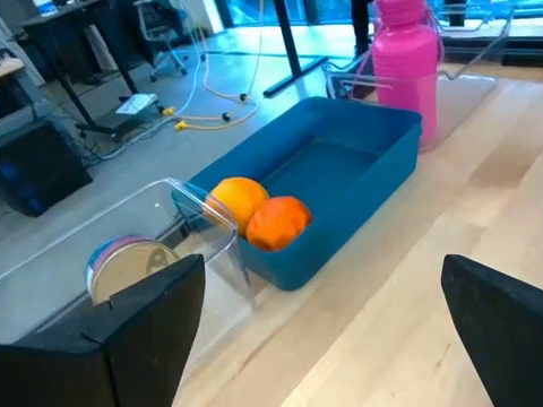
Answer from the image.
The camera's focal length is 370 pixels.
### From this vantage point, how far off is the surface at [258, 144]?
That's 49.2 centimeters.

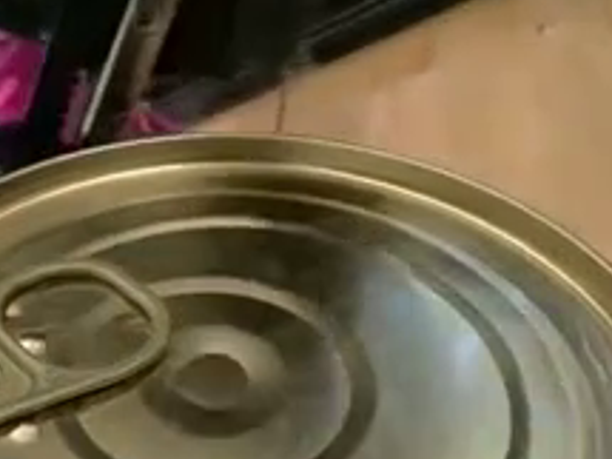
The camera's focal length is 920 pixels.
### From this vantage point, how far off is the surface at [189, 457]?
That's 8.4 centimeters.

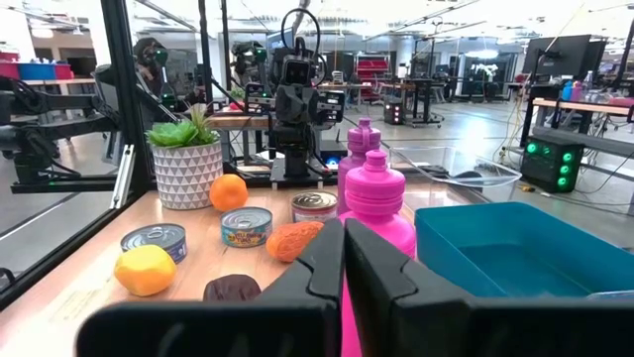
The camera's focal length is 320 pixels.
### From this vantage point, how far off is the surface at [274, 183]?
That's 75.6 centimeters.

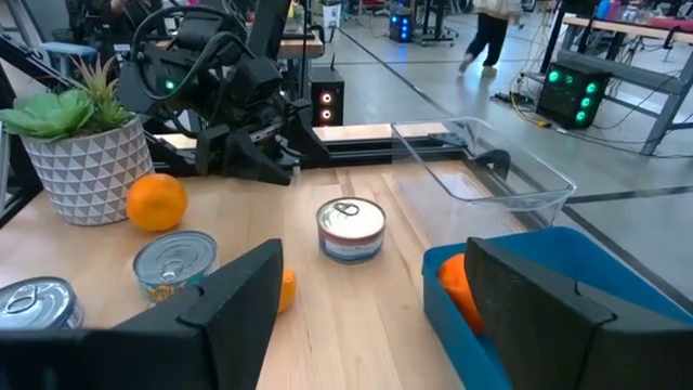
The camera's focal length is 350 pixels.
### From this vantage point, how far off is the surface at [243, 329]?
That's 7.5 centimeters.

